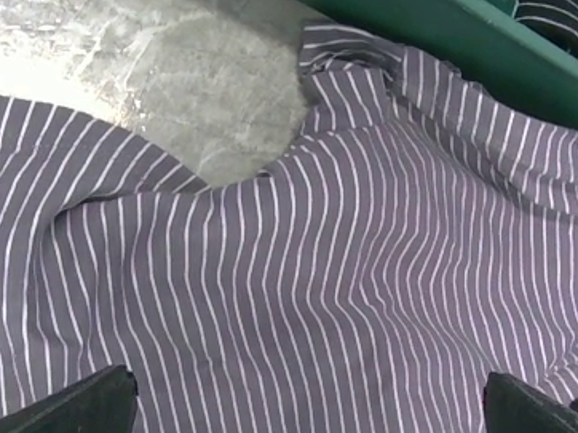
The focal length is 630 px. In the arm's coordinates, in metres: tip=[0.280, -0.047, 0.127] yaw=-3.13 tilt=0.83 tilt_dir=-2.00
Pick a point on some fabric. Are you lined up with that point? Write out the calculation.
Fabric: at (312, 317)
Spot straight below the gripper: (199, 312)
Gap right in the image ≈ 0.049 m
Gap up in the image ≈ -0.005 m
Image right, in the arm's axes = (cos(yaw), sin(yaw)) = (cos(-3.13), sin(-3.13)) = (-1.000, -0.012)
Image up, in the arm's axes = (-sin(yaw), cos(yaw)) = (0.012, -1.000)
Move = gap right * image right + gap up * image up = 0.049 * (-1.000, -0.012) + (-0.005) * (0.012, -1.000) = (-0.049, 0.004) m
Goal = tip + move = (0.280, -0.047) + (-0.049, 0.004) = (0.231, -0.043) m
Distance to move = sqrt((-0.049)^2 + 0.004^2) = 0.049 m
Lined up (within 0.02 m)? 0.049 >= 0.02, so no
